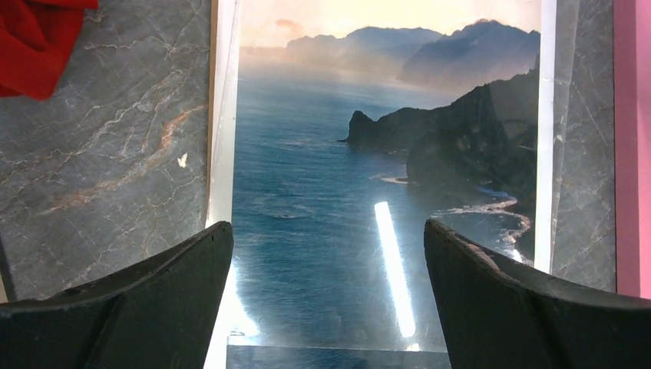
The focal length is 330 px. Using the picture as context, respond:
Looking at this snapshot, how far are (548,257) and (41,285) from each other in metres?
0.41

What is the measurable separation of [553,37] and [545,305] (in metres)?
0.34

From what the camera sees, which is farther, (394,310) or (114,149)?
(394,310)

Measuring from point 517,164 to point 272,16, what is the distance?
0.24m

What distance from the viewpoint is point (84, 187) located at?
23.4 centimetres

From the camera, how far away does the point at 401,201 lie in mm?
277

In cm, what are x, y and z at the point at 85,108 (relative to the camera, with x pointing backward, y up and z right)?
(-23.4, 5.5, -17.5)

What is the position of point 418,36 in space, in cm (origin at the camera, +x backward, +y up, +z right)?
(-28.0, 12.7, 7.5)

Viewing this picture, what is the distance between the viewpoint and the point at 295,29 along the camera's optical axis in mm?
261

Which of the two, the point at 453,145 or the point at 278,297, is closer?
the point at 278,297

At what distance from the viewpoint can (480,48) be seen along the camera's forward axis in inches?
11.46

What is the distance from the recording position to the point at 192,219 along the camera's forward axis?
24.7 centimetres

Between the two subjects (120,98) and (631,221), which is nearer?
(120,98)

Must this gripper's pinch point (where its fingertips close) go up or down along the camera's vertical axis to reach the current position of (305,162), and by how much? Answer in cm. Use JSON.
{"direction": "up", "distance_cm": 3.7}

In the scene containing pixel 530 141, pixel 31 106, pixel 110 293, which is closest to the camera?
pixel 110 293

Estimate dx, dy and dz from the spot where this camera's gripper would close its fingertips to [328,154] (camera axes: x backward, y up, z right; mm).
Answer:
(-117, 44, 1)

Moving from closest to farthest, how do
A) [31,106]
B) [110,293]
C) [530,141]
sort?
1. [110,293]
2. [31,106]
3. [530,141]

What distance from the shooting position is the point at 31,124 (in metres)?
0.23

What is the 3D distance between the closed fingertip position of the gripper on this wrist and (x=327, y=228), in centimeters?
11.7

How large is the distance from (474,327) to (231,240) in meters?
0.10

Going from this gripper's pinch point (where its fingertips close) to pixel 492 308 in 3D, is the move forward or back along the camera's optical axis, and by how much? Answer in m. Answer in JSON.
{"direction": "back", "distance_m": 0.064}

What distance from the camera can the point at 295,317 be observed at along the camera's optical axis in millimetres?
259

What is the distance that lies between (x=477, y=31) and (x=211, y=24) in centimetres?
22.4

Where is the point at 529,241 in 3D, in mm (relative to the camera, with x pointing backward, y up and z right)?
(-299, -50, 180)

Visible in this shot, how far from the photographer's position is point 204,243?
11.5 cm

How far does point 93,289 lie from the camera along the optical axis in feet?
0.25

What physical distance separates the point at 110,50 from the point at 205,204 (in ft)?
0.42
